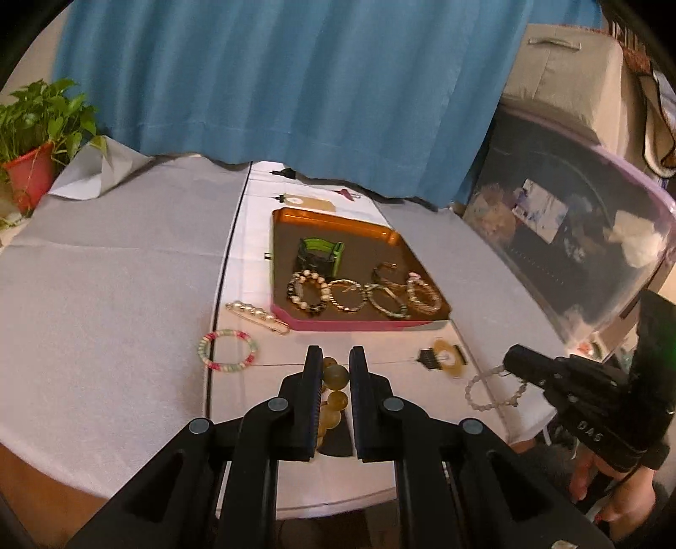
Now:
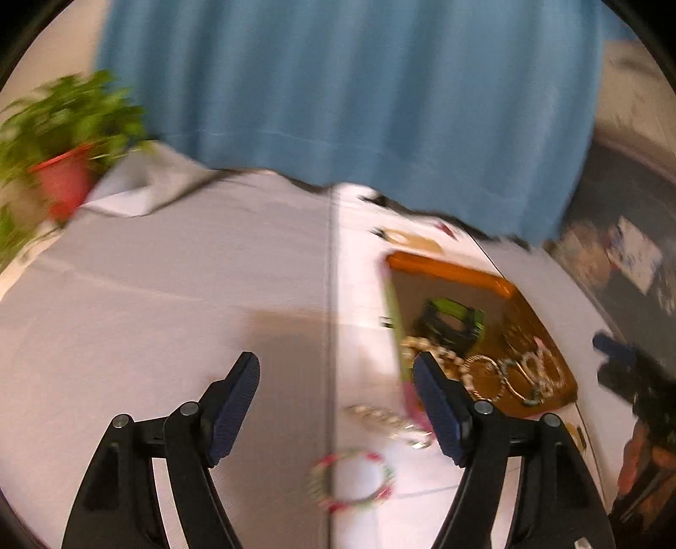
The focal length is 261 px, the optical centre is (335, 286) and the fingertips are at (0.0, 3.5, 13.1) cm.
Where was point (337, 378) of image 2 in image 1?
[223, 287]
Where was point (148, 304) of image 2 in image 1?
[99, 256]
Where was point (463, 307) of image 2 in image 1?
[330, 243]
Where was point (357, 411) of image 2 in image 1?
[234, 306]
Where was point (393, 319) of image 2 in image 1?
[271, 253]
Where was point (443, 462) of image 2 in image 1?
[296, 347]
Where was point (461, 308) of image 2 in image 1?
[329, 244]
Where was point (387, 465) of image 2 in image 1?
[253, 342]
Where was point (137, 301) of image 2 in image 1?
[91, 256]
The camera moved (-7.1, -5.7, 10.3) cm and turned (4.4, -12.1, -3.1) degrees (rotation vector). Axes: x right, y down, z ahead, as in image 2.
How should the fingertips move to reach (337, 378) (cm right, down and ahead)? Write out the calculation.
Same point in image 1: (223, 287)
Lens distortion: small
With the camera's turn undone = (223, 287) rotated by (-4.4, 12.1, 3.1) degrees = (283, 302)
Parallax in y = 302 - 378 = -76 px
Pixels from centre = 302 - 286 = 16 px
Depth = (focal length × move down - pixels from centre × move ahead) / parallax = (261 × (-5.7) - 16 × 10.3) / (-76) = (-1487.7 - 164.8) / (-76) = -1652.5 / (-76) = 21.7 cm
Right of the camera ≈ 0.2 cm
Down from the camera ≈ 8.0 cm
From the fingertips = (right, down, depth) - fingertips = (0.2, 8.0, 21.7) - (0.0, 3.5, 13.1) = (0.2, 4.5, 8.6) cm
Would the fingertips close on that exact spot? no
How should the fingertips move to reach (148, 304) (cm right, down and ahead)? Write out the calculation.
Same point in image 1: (99, 256)
Lens distortion: too large to triangulate
Estimated depth ≈ 21.9 cm
Right of the camera ≈ -19.4 cm
Down from the camera ≈ 1.9 cm
From the fingertips = (right, down, depth) - fingertips = (-19.4, 1.9, 21.9) - (0.0, 3.5, 13.1) = (-19.4, -1.6, 8.8) cm
Would the fingertips close on that exact spot? no
